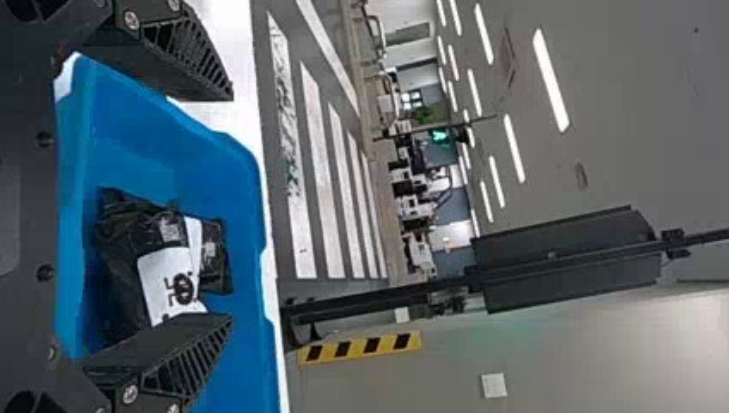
<question>What depth would a depth sensor at the camera report for pixel <690, 329>? In m, please.</question>
<answer>~1.96 meters.</answer>
<question>Can you estimate how far pixel <669, 86> is from pixel <683, 200>? In m, please.</question>
<answer>~0.79 meters.</answer>
<question>For pixel <380, 24> and pixel <683, 200>, whose distance to the camera is larger?</question>
<answer>Pixel <380, 24>.</answer>
<question>How much distance separates the camera from pixel <442, 215>? In m, please.</question>
<answer>~7.68 meters.</answer>
<question>closer to camera: pixel <339, 265> or pixel <418, 370>?</question>
<answer>Pixel <418, 370>.</answer>
<question>Depth to pixel <669, 86>, please. In m, please.</question>
<answer>~2.50 meters.</answer>
